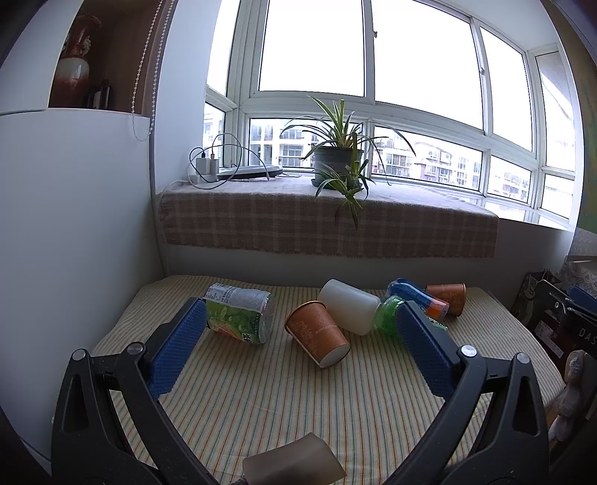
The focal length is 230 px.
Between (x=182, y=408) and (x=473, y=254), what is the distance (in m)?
0.724

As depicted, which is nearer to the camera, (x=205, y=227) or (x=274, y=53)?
(x=205, y=227)

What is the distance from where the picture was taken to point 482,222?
0.483 meters

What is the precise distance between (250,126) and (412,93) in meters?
0.990

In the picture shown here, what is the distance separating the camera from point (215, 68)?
2.663ft

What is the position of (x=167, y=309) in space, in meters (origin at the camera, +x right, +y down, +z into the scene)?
(-0.251, 0.140, 0.372)

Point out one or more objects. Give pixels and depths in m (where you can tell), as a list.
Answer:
- potted plant (336, 164)
- copper cup (448, 299)
- white wall (75, 243)
- blue cup (414, 297)
- green cup (388, 321): 0.331 m
- orange paper cup (317, 334): 0.285 m

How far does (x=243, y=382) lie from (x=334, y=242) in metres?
0.350

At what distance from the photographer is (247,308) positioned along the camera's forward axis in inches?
11.81

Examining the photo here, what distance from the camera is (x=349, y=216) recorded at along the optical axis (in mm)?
492

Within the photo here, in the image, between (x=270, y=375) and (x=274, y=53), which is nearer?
(x=270, y=375)

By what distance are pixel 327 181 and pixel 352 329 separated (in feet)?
0.912

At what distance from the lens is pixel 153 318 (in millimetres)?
339

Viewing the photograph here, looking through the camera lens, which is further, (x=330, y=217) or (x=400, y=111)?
(x=400, y=111)

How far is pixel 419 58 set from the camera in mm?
968

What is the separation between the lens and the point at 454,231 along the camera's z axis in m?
0.494

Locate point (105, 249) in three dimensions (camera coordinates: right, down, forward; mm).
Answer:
(-384, 26, 333)

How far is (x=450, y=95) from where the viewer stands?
103.8 centimetres
